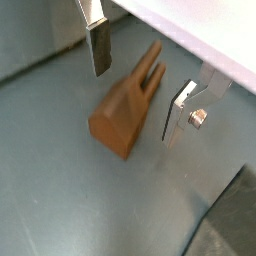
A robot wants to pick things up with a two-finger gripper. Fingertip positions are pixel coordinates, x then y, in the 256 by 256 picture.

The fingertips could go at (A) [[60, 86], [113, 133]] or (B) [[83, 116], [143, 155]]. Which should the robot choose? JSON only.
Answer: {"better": "B", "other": "finger_hits_object"}

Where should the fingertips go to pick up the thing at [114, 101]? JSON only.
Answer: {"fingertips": [[93, 100], [154, 152]]}

